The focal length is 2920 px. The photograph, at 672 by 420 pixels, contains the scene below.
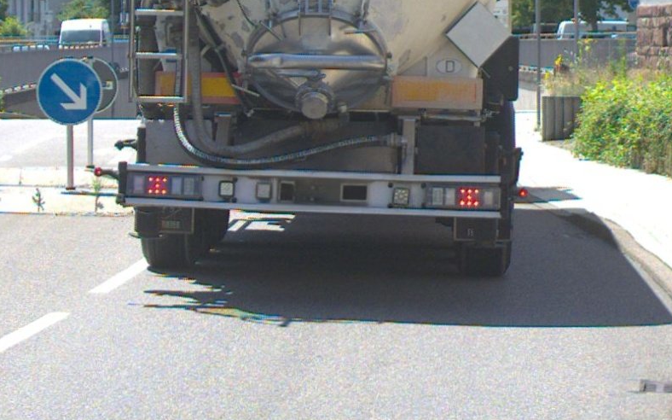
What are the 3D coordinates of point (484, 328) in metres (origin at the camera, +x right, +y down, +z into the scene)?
(0.84, 0.66, 16.57)

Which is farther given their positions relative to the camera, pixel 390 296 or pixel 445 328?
pixel 390 296

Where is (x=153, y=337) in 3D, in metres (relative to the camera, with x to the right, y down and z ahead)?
(-0.97, 0.68, 15.60)

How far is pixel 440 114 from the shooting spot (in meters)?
17.7

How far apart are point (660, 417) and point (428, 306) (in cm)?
536

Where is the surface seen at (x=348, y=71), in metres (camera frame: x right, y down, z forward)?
(0.07, -0.79, 16.87)

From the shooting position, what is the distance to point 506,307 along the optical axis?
58.5 feet

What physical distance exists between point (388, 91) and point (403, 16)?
0.61m

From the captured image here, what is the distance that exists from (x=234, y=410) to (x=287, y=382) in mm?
1372

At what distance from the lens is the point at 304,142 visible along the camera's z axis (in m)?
17.4

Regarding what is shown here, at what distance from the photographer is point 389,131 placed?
58.7 ft

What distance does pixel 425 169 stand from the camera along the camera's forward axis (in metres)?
17.4

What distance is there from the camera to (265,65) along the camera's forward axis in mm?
17445

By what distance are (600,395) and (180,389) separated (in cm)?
191

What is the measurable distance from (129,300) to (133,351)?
2938mm

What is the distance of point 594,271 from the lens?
823 inches

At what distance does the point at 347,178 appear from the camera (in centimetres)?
1709

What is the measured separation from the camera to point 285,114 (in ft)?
58.4

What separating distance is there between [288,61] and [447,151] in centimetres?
119
